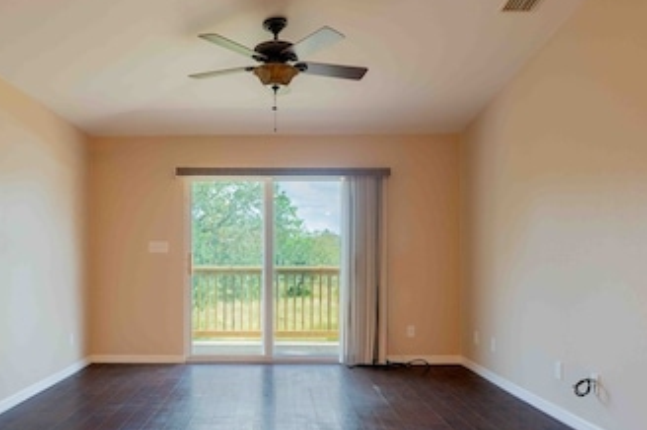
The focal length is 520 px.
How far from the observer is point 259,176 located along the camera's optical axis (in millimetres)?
5608

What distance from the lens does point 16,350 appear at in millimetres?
3664

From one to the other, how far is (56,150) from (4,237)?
4.02 feet

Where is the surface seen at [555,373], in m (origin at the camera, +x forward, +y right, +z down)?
(3.63, 1.56, 1.10)

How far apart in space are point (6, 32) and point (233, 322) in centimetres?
361

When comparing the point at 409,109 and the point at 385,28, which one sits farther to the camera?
the point at 409,109

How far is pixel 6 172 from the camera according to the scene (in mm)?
3676

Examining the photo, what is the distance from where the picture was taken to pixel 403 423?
3.38 meters

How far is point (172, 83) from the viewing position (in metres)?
4.15

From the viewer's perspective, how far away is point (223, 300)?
575 centimetres

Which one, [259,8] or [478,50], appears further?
[478,50]

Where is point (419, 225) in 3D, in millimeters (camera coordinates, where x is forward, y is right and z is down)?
(5668, 976, 152)

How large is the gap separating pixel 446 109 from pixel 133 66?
110 inches

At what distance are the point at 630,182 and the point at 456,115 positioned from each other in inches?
95.1

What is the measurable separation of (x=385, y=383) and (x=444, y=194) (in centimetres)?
217

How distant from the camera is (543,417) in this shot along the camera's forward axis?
359 cm

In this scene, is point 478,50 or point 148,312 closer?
point 478,50

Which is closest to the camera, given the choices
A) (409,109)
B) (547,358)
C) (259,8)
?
(259,8)

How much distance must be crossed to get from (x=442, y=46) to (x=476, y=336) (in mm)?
2760

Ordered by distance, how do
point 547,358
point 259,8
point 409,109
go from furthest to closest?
point 409,109 > point 547,358 > point 259,8

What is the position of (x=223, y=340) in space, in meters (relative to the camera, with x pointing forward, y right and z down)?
(5.79, -1.16, 1.45)

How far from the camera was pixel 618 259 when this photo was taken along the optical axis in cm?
305

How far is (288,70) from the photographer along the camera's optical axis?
10.8 feet
